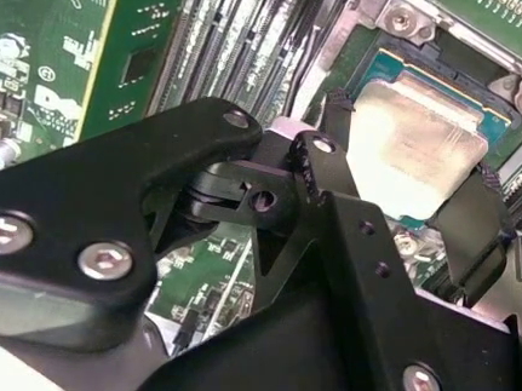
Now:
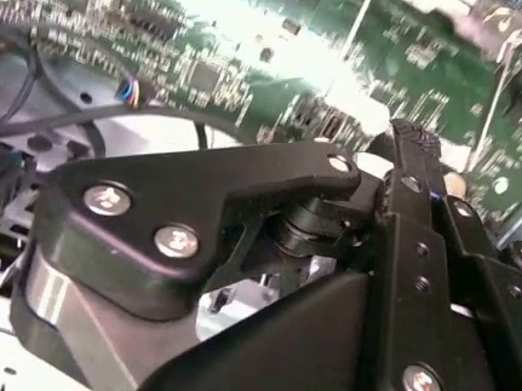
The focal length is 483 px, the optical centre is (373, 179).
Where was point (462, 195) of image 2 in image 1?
hidden
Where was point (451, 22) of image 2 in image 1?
hidden
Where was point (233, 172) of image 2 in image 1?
on the gripper
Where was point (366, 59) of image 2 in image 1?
hidden
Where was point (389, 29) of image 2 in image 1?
hidden
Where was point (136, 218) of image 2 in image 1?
on the gripper
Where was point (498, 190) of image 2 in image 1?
hidden
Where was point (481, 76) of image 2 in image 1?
hidden
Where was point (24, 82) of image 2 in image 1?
out of view
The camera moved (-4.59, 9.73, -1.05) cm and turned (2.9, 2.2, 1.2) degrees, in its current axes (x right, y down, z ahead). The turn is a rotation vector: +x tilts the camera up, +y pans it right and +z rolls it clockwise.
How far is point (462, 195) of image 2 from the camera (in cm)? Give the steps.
In image 1: hidden, so can't triangulate
Estimated depth ≈ 23.5 cm
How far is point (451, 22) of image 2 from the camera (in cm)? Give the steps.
In image 1: hidden, so can't triangulate
Estimated depth ≈ 19.7 cm
